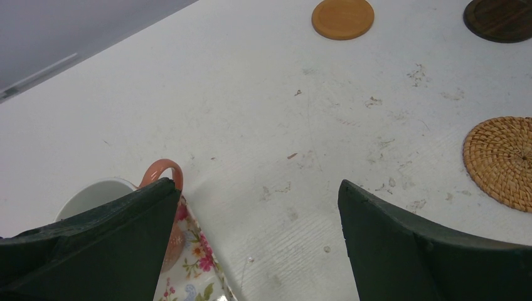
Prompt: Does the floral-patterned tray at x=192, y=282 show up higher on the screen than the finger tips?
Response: no

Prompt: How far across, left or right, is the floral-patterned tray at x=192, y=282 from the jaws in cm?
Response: left by 7

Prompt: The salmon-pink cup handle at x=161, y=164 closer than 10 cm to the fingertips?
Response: no

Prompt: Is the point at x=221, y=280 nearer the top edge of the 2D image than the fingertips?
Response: no

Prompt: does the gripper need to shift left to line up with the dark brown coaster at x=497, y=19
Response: no

